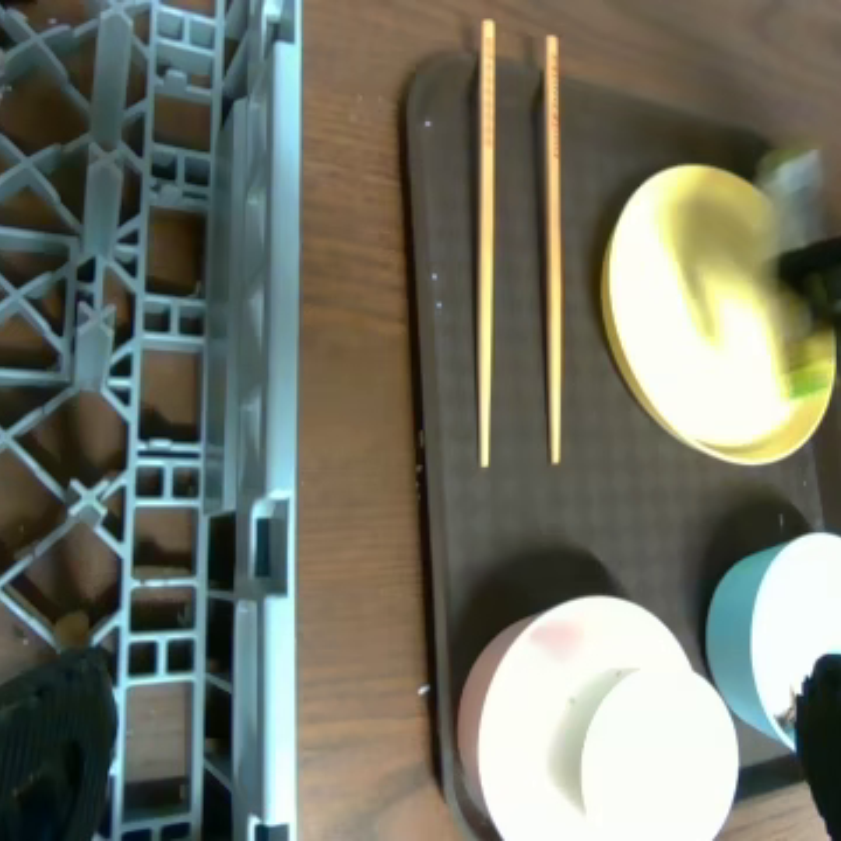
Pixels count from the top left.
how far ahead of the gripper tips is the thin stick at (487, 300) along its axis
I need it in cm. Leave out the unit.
30.9

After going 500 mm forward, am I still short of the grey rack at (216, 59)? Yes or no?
No.

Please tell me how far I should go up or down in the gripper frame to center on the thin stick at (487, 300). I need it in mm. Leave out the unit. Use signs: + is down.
44

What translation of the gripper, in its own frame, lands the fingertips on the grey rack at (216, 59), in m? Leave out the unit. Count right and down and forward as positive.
(-0.107, -0.069, 0.299)

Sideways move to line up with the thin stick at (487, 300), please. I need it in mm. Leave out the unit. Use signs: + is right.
14

